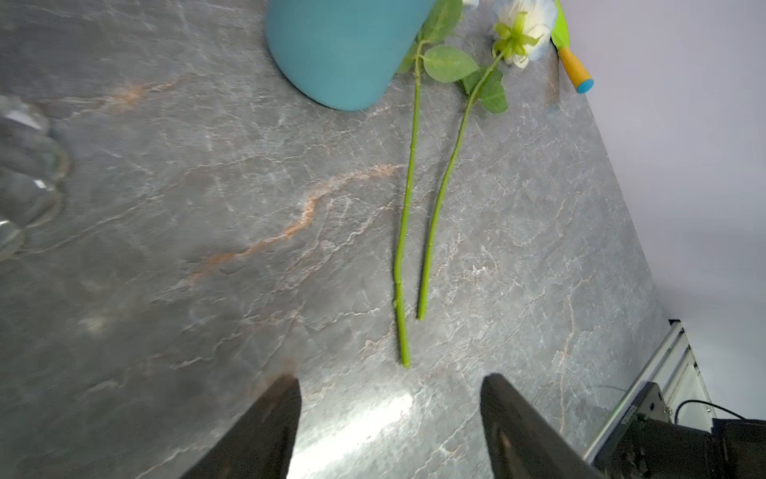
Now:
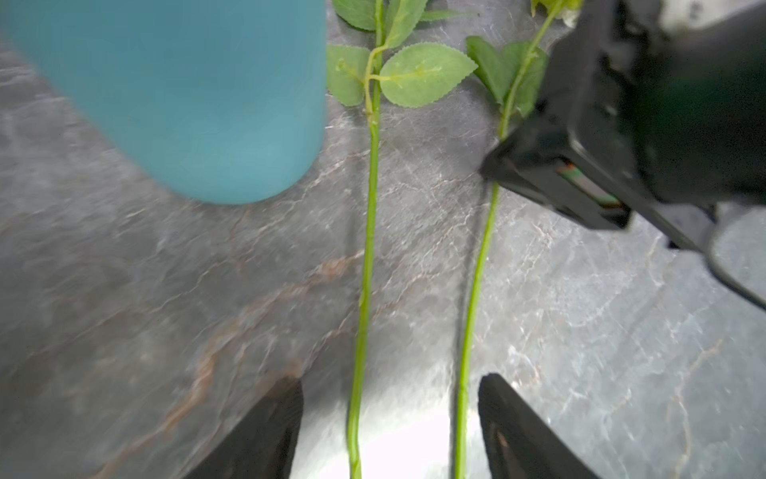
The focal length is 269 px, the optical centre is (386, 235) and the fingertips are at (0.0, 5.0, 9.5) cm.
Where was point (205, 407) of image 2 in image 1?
[309, 230]
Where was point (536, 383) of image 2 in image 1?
[495, 270]
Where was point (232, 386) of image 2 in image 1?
[325, 222]
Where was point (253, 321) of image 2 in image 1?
[337, 187]
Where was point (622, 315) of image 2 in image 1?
[541, 246]
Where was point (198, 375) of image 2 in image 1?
[305, 209]
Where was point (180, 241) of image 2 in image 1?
[292, 123]
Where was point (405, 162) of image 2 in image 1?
[425, 119]
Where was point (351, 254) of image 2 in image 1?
[394, 164]
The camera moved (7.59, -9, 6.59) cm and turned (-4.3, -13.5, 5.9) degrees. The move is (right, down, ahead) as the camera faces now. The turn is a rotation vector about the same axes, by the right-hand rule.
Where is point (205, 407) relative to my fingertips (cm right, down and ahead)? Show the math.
Match in image 1: (309, 230)
Lens distortion: small
Without the rotation = (309, 230) rotated by (4.3, 13.5, -5.9) degrees = (373, 215)
Disparity in y = 215 - 407 = -192 px
Pixels from centre = 215 - 235 = -20 px
Depth = (focal length × move down - pixels from centre × move ahead) / disparity = (269 × (-9) - (-20) × 6.59) / (-192) = (-2421 - (-131.8)) / (-192) = -2289.2 / (-192) = 11.9 cm
Right of the camera ≈ -8.0 cm
Down from the camera ≈ 7.1 cm
From the fingertips = (right, down, depth) - fingertips = (-8.0, 7.1, 11.9) - (0.0, 5.0, 9.5) = (-8.0, 2.1, 2.4) cm
Would closing now pinch that exact spot? no
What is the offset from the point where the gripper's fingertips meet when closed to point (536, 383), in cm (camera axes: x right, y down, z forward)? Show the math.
Match in image 1: (495, 270)
Lens distortion: small
Without the rotation = (495, 270) rotated by (4.3, 13.5, -5.9) degrees = (580, 237)
Disparity in y = 237 - 383 = -146 px
Pixels from centre = 237 - 235 = 2 px
Depth = (focal length × move down - pixels from centre × move ahead) / disparity = (269 × (-9) - 2 × 6.59) / (-146) = (-2421 - 13.18) / (-146) = -2434.18 / (-146) = 16.7 cm
Right of the camera ≈ 9.4 cm
Down from the camera ≈ 8.6 cm
From the fingertips = (right, down, depth) - fingertips = (9.4, 8.6, 16.7) - (0.0, 5.0, 9.5) = (9.4, 3.6, 7.2) cm
Would closing now pinch that exact spot? no
